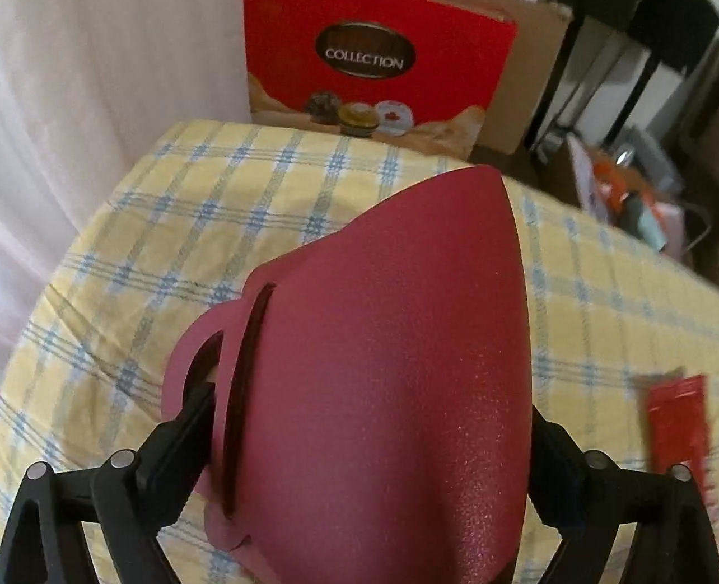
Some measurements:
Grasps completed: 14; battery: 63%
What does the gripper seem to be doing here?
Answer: It seems to be gripping a dark red, handled object over a cloth-covered table.
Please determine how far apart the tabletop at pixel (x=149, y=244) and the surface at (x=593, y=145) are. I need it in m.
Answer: 1.049
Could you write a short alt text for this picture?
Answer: Black gripper fingers hold a dark red object with a handle above a yellow and blue checked cloth.
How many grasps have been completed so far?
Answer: 14 grasps
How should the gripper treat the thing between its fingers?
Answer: Keep a steady, even grip on both sides so it doesn't slip or tip.
